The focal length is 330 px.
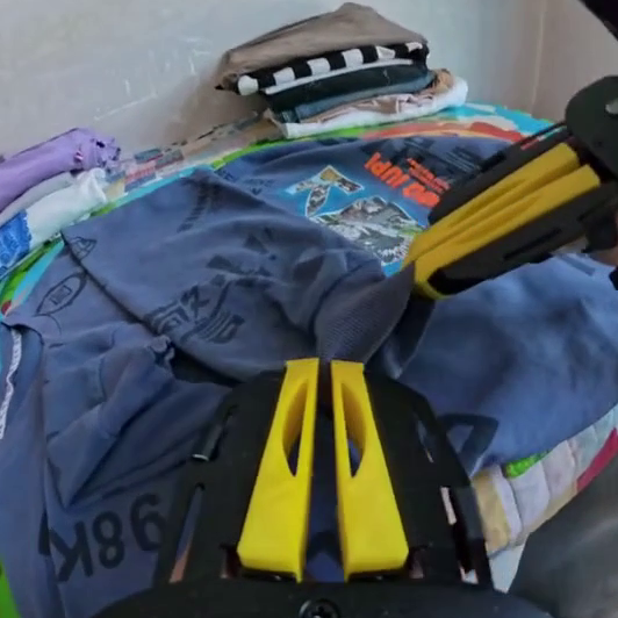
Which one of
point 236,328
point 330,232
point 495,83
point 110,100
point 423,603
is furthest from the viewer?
point 495,83

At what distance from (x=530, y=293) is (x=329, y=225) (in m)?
0.22

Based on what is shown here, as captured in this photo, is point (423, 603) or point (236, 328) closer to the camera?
point (423, 603)

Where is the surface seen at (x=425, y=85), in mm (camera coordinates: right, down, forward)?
(264, -542, 658)

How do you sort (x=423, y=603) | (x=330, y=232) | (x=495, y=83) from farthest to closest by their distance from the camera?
(x=495, y=83), (x=330, y=232), (x=423, y=603)

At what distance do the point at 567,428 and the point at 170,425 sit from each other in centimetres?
27.5

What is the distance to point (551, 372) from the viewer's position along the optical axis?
0.622 feet

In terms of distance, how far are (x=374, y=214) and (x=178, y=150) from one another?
0.75 m

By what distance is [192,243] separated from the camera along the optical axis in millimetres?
379

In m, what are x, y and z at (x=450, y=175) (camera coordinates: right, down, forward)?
(0.176, -0.175, 0.381)

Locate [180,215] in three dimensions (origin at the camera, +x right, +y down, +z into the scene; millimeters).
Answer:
(-181, -135, 440)

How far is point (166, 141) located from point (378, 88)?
61.9 centimetres

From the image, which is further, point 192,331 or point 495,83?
point 495,83

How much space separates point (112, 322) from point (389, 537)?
34.1cm

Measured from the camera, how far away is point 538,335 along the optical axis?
212mm

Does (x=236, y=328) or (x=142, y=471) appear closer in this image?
(x=142, y=471)

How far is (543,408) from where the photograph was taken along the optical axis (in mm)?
174

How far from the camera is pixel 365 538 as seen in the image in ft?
0.19

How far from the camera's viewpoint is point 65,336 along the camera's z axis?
311mm

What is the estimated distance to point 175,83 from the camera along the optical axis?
0.78 metres

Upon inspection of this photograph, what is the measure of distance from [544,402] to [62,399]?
358 millimetres

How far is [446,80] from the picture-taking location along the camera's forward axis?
66.9 cm

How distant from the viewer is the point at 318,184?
0.44 metres
